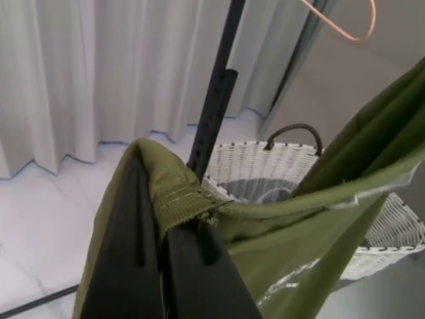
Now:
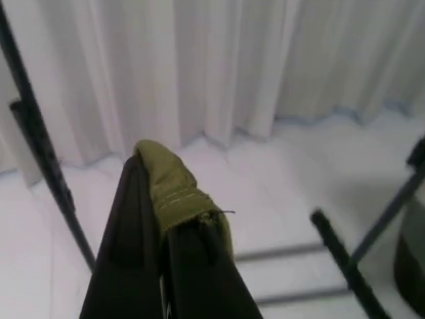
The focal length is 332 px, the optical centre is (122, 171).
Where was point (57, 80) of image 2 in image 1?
out of view
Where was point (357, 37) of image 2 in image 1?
[156, 71]
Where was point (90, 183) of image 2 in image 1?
out of view
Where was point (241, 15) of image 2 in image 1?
[46, 50]
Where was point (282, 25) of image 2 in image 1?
[87, 59]
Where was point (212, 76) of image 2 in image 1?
[30, 107]
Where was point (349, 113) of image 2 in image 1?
[162, 134]
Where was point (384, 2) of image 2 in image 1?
[170, 43]
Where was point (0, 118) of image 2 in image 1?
out of view
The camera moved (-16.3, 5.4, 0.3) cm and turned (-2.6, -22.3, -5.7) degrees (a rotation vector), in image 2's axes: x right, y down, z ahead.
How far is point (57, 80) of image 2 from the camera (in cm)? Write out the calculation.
In image 1: out of view, so can't triangulate
Depth ≈ 113.9 cm
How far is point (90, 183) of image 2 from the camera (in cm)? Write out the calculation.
In image 1: out of view, so can't triangulate
Depth ≈ 136.9 cm
